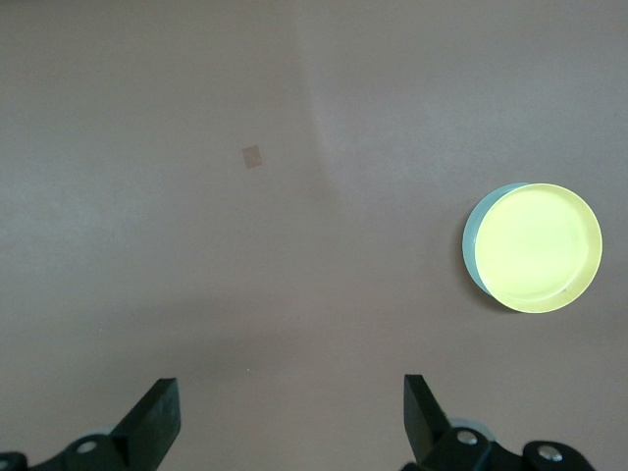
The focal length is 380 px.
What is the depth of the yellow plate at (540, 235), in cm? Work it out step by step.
Physical size ≈ 18.6 cm
Edge pixels: (538, 183), (538, 312)
Size in the image = 312 − 183 = 129 px
Depth = focal length × physical size ÷ size in the image = 380 × 18.6 ÷ 129 = 54.8 cm
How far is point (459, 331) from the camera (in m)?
0.576
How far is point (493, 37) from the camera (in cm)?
54.8
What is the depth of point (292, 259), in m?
0.563
